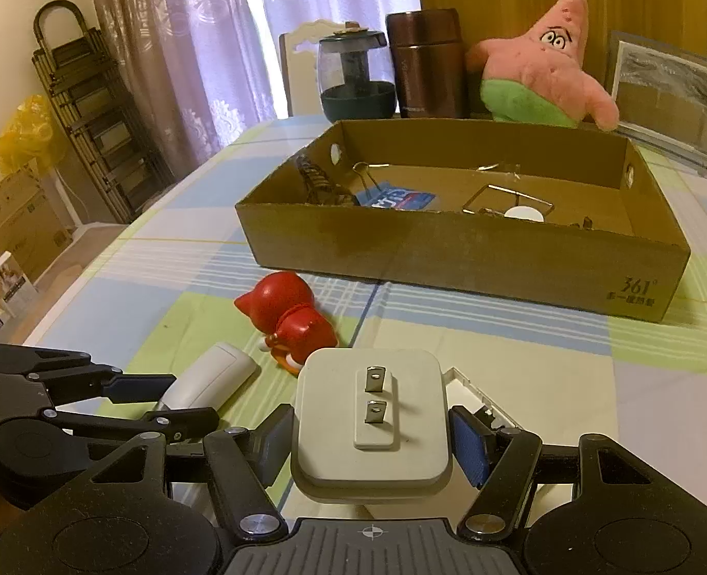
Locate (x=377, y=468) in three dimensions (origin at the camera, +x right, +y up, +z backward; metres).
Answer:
(0.007, -0.053, -0.106)

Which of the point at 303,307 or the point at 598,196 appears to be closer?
the point at 303,307

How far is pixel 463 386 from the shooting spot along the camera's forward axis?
21.0 cm

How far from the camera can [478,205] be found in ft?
1.164

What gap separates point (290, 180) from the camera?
0.361 metres

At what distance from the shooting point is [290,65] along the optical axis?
4.144 ft

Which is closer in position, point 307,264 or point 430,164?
point 307,264

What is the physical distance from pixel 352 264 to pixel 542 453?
0.226 meters

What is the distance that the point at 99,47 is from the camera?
1.544 m

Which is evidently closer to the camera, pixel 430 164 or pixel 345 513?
pixel 345 513

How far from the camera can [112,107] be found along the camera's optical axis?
1735 millimetres

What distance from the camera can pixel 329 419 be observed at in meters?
0.118

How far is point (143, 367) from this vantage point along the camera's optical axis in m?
0.268

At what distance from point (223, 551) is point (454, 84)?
0.588 metres

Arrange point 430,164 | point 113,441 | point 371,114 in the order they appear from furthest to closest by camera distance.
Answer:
point 371,114, point 430,164, point 113,441

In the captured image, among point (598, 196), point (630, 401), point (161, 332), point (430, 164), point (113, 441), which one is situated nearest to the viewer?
point (113, 441)

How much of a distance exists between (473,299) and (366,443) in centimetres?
17.7

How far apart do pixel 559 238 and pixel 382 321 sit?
0.129 m

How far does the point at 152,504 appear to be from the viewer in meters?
0.055

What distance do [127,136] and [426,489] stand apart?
2434 mm

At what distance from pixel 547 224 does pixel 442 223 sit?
6.6 centimetres

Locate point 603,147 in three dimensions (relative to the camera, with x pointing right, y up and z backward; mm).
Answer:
(261, 155, -328)

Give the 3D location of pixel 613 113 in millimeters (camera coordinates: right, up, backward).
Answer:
(344, 246, -396)
